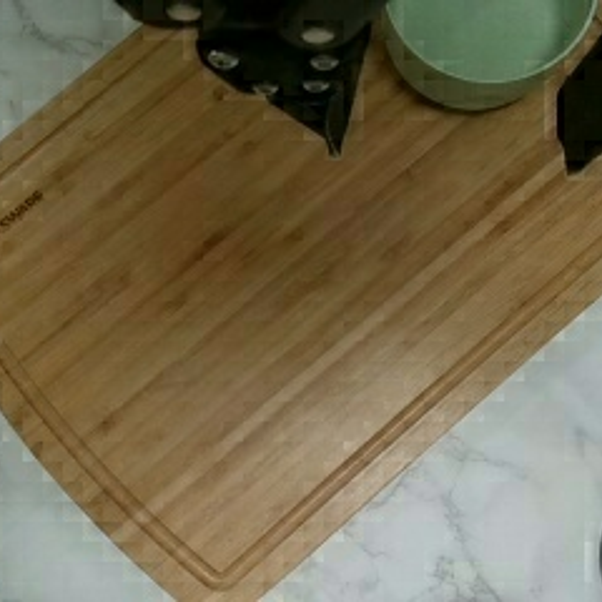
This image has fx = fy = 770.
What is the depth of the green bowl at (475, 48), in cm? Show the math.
Physical size: about 9.9 cm
Opposite edges: (392, 55), (565, 55)
Size in the image = 565 - 392 = 173 px
Distance from the camera = focal length * physical size / size in the image = 770 * 9.9 / 173 = 44.1 cm
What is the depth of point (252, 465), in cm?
43.0
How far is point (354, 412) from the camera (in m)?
0.43
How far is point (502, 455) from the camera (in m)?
0.44
